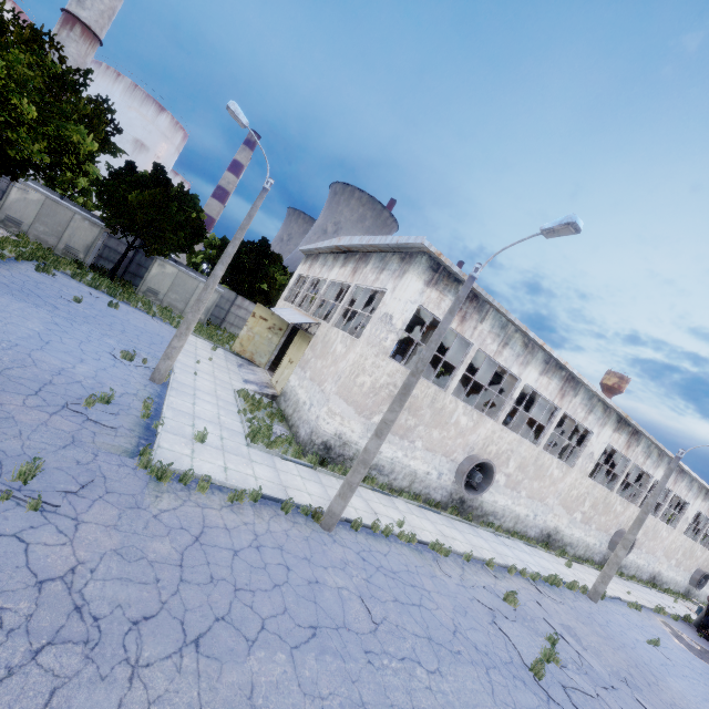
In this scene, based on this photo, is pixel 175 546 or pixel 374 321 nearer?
pixel 175 546

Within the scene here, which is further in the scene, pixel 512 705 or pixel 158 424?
pixel 158 424

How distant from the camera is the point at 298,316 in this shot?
71.6 ft

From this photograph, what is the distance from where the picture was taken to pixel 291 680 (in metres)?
5.61

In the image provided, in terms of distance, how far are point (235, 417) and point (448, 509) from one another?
11.9 m

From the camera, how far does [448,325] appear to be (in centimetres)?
1032

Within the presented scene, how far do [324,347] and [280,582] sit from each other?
39.7 feet

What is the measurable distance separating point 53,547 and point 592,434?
2603 cm

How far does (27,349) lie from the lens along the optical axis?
1070cm

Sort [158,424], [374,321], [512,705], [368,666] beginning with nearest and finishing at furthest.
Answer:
[368,666]
[512,705]
[158,424]
[374,321]

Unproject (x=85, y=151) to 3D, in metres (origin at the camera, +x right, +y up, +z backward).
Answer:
(-11.07, 8.38, -14.61)

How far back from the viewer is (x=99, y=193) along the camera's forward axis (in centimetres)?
2308

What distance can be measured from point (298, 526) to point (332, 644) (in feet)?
11.0

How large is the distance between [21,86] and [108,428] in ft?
41.6

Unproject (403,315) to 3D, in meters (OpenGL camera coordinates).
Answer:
(2.06, 1.64, -14.83)

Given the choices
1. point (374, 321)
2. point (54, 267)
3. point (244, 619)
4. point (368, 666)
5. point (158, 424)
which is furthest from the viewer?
point (54, 267)

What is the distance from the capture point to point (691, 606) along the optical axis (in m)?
33.1

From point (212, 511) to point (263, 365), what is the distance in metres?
17.5

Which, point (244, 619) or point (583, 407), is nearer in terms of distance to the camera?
point (244, 619)

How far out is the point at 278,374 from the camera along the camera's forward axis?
22078 millimetres

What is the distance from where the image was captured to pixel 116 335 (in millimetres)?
16328

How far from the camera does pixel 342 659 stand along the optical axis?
21.4 ft

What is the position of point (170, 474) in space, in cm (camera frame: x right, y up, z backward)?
(-433, -282, -832)
